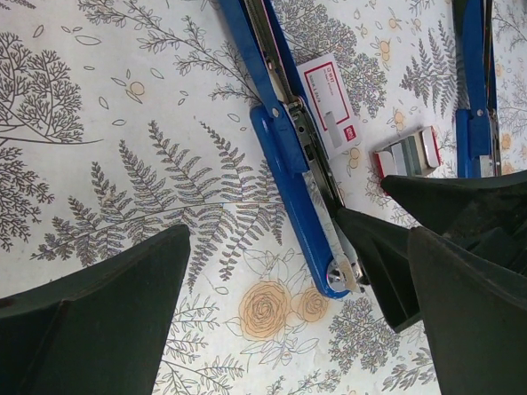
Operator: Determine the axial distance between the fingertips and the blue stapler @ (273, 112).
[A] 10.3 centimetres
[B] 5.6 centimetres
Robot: [A]
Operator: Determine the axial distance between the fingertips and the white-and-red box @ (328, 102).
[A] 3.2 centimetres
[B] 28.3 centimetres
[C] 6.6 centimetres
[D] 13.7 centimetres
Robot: [D]
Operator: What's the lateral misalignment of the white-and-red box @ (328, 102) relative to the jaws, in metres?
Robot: 0.018 metres right.
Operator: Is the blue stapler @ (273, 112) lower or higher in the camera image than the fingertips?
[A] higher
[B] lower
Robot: [A]
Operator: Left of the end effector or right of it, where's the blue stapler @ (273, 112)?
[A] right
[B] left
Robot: [B]
